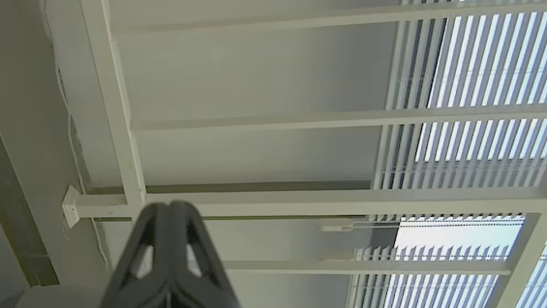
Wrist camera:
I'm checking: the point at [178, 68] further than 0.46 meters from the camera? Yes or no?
yes
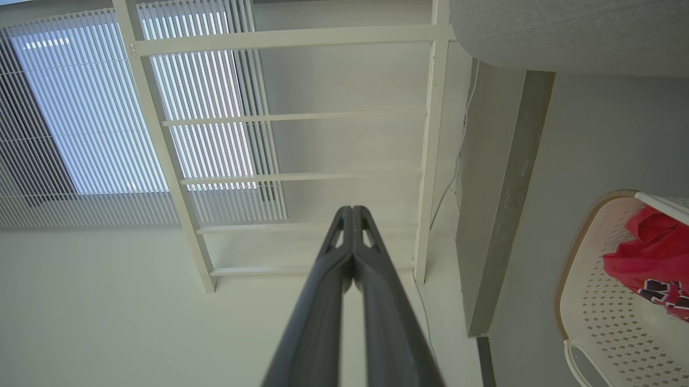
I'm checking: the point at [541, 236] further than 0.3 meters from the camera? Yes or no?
yes
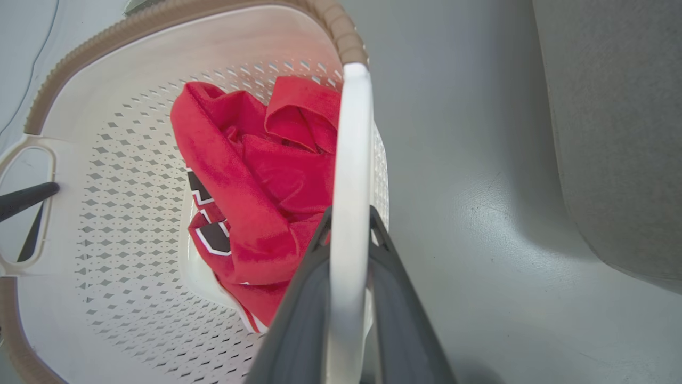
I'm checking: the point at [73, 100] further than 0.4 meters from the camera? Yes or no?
no
